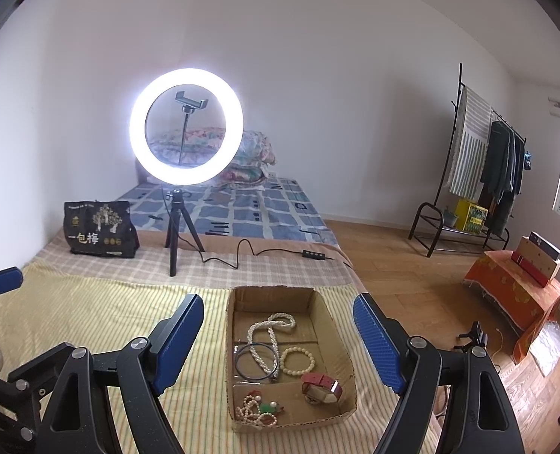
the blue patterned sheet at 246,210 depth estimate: 1.001 m.
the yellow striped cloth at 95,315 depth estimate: 0.323 m.
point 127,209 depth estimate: 0.493 m.
